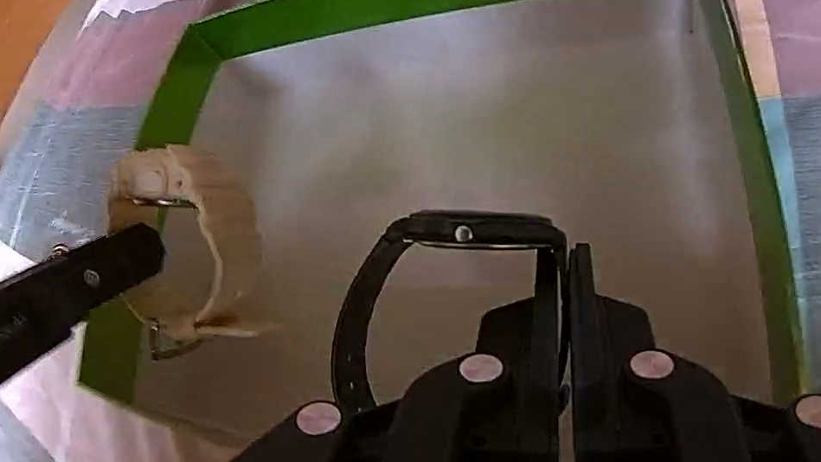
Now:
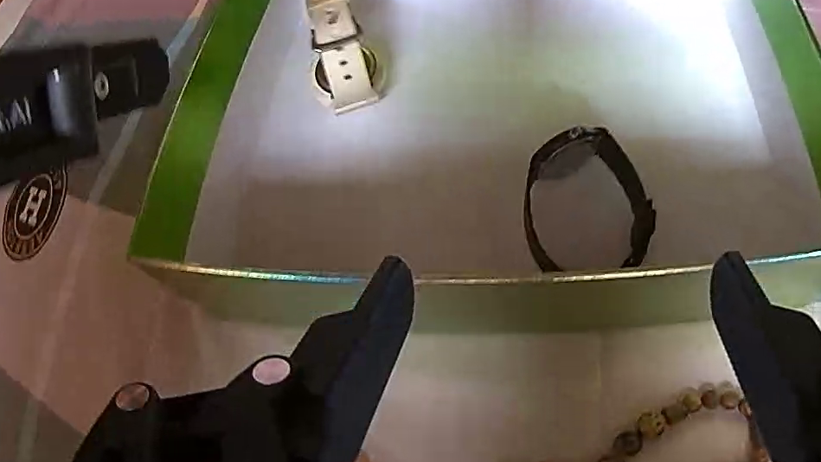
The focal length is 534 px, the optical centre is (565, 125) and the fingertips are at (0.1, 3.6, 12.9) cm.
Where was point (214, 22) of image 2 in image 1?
[152, 126]
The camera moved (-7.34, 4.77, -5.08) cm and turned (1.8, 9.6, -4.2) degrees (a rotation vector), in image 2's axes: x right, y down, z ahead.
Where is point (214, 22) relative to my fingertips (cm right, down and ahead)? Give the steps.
Same point in image 1: (152, 126)
Lens distortion: too large to triangulate
Depth ≈ 20.9 cm
Right of the camera ≈ -16.6 cm
Down from the camera ≈ -4.9 cm
From the fingertips = (right, down, depth) - fingertips = (-16.6, -4.9, 20.9) - (0.1, 3.6, 12.9) = (-16.7, -8.5, 8.0) cm
Is that point where the fingertips would close? no
